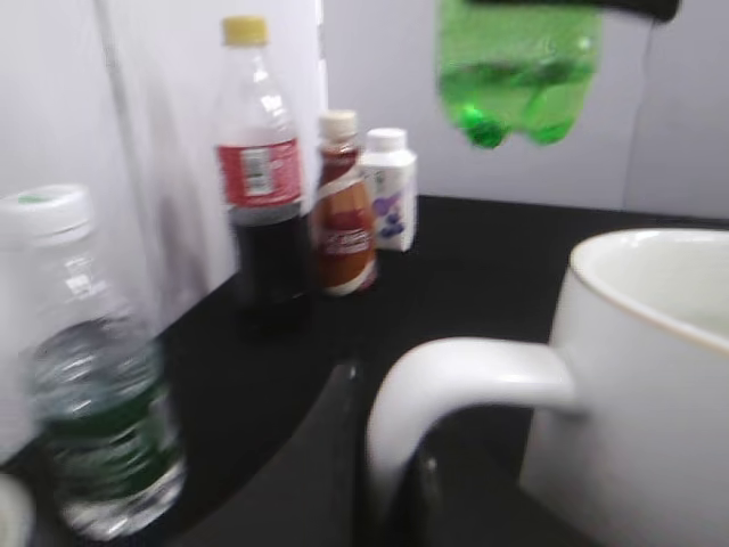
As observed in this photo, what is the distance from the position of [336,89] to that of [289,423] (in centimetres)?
47.6

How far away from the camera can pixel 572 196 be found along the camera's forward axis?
2.139ft

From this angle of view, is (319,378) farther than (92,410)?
Yes

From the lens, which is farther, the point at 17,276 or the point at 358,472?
the point at 17,276

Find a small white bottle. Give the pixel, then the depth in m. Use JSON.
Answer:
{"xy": [388, 205], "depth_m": 0.533}

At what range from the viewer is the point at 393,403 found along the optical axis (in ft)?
0.27

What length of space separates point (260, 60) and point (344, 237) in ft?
0.48

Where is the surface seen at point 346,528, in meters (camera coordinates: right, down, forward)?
(-0.002, 0.031, 0.065)

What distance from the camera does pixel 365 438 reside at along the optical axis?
0.295ft

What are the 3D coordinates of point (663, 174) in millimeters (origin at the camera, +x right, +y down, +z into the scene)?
(325, -86, 614)

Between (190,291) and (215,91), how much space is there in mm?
164

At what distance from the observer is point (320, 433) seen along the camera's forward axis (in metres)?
0.09

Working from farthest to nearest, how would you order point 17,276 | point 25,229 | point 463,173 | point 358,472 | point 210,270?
1. point 463,173
2. point 210,270
3. point 17,276
4. point 25,229
5. point 358,472

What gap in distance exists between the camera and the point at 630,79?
1.934 ft

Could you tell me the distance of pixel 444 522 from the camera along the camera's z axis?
0.211ft

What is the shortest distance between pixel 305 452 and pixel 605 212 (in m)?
0.63

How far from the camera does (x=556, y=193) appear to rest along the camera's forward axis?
2.150 ft

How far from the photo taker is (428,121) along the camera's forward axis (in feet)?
2.19
